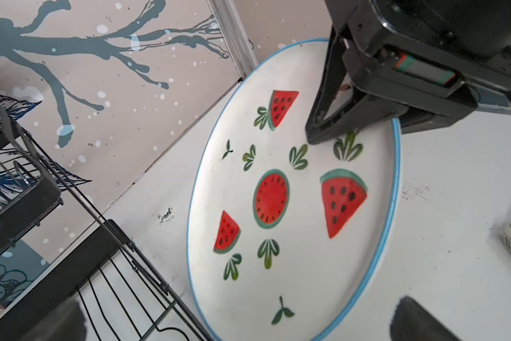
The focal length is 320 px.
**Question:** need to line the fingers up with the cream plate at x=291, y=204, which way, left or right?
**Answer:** right

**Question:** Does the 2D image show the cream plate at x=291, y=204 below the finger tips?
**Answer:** no

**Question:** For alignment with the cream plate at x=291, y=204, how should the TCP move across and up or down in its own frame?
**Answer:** 1.7 inches right and 2.4 inches down

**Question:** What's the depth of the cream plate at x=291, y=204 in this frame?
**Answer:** 9.0 inches

